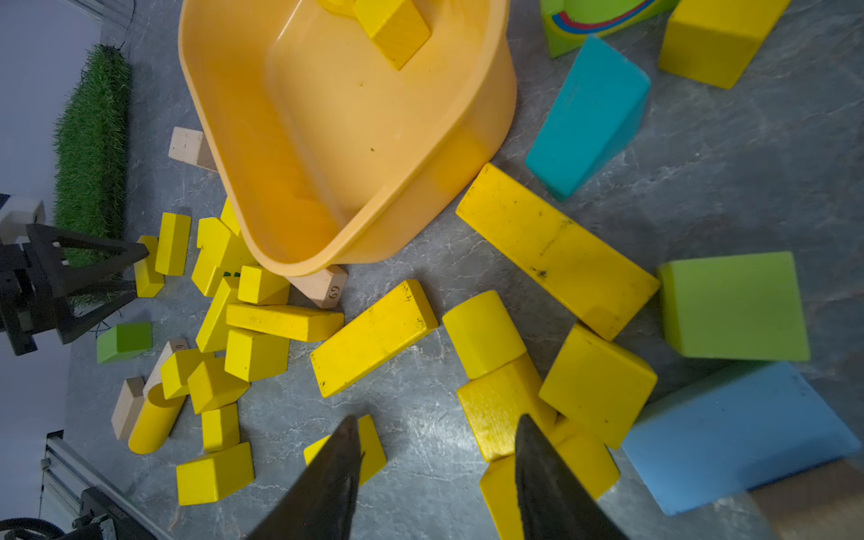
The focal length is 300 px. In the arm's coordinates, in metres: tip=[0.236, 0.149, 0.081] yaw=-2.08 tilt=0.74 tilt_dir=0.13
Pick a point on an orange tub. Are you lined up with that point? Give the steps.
Orange tub: at (467, 154)
Where the gripper would land if lowered straight down: (480, 399)
Offset right in the picture ≈ -0.002 m
Offset up in the picture ≈ 0.100 m
Picture right, in the arm's axes = (cos(yaw), sin(yaw)) = (cos(-2.08), sin(-2.08)) = (-0.487, -0.873)
Picture up, in the arm's axes = (-sin(yaw), cos(yaw)) = (0.873, -0.487)
Move = offset right × picture right + offset up × picture up = -0.002 × (-0.487, -0.873) + 0.100 × (0.873, -0.487) = (0.088, -0.047) m
Target = tip + move = (0.236, 0.149) + (0.088, -0.047) = (0.324, 0.102) m
Distance to move = √(0.088² + (-0.047)²) = 0.100 m
Lined up (within 0.02 m)? 0.100 ≥ 0.02, so no
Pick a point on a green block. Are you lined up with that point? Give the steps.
Green block: at (734, 306)
Where the gripper would land if lowered straight down: (480, 399)
Offset right in the picture ≈ 0.084 m
Offset up in the picture ≈ 0.039 m
Picture right, in the arm's axes = (cos(yaw), sin(yaw)) = (cos(-2.08), sin(-2.08)) = (-0.487, -0.873)
Picture up, in the arm's axes = (-sin(yaw), cos(yaw)) = (0.873, -0.487)
Move = offset right × picture right + offset up × picture up = 0.084 × (-0.487, -0.873) + 0.039 × (0.873, -0.487) = (-0.007, -0.092) m
Target = tip + move = (0.236, 0.149) + (-0.007, -0.092) = (0.229, 0.057) m
Distance to move = √((-0.007)² + (-0.092)²) = 0.092 m
Lined up (within 0.02 m)? 0.092 ≥ 0.02, so no
